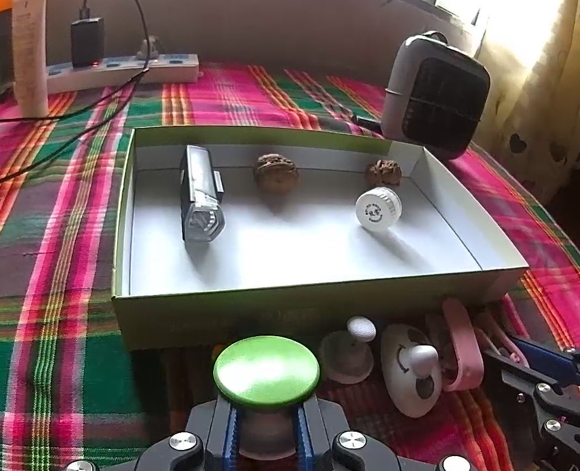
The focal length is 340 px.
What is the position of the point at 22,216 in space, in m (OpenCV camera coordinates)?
(-0.171, -0.020, 0.171)

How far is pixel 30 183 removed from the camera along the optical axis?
0.645 ft

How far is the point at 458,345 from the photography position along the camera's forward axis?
0.144 m

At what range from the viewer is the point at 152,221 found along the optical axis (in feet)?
0.614

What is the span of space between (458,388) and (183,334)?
0.424 feet

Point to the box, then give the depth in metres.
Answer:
[500, 280], 0.185 metres

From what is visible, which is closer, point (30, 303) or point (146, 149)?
point (30, 303)

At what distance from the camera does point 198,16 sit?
1.621 feet

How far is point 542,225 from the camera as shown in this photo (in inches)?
13.73

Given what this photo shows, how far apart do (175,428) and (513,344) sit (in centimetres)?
18.3

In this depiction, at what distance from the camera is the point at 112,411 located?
0.351ft

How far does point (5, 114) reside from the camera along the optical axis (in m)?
0.287

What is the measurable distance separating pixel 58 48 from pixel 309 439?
0.672 meters

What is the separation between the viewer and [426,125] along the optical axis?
1.118 ft

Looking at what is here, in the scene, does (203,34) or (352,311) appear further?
(203,34)

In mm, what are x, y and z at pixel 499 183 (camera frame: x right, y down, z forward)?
(284, -81, 398)

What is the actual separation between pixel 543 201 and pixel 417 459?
3.279ft

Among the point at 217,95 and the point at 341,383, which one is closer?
the point at 341,383
